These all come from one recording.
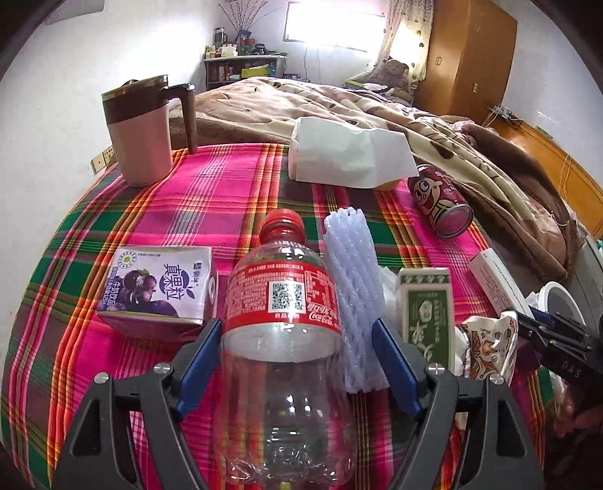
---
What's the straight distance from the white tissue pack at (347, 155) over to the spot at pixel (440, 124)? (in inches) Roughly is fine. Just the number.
40

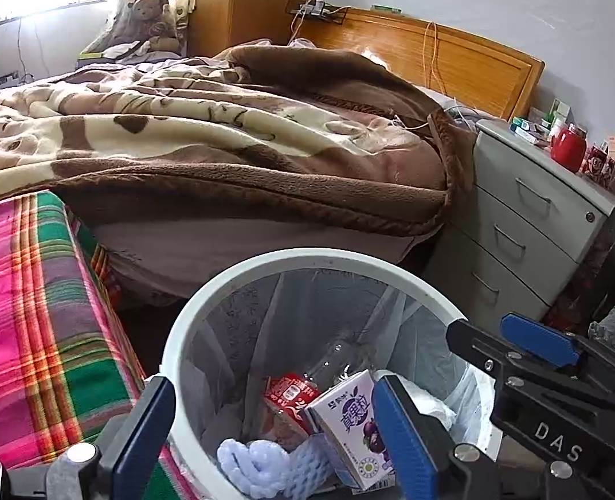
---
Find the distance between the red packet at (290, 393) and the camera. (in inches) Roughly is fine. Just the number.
10

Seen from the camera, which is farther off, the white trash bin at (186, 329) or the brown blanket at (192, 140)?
brown blanket

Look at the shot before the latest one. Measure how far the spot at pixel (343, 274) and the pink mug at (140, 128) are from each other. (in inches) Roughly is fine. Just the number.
10

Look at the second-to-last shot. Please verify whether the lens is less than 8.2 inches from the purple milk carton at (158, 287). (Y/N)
Y

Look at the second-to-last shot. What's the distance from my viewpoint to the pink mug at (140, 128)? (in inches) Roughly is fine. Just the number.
7

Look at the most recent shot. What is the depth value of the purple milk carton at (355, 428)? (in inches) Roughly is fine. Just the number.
8

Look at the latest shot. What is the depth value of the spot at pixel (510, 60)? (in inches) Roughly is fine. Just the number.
37

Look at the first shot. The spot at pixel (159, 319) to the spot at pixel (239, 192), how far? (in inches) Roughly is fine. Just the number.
7

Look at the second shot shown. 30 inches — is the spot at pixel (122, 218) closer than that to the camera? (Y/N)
Y

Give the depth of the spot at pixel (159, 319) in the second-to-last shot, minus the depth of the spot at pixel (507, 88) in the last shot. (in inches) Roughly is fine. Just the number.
-35

